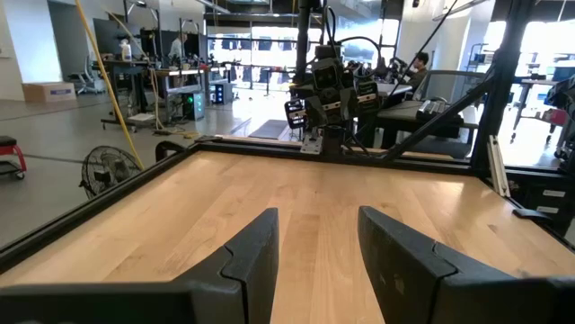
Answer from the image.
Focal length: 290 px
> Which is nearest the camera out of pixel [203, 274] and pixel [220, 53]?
Pixel [203, 274]
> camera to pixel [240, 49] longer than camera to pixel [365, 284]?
Yes
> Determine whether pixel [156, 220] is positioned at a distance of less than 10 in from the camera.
No
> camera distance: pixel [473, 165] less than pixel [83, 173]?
Yes
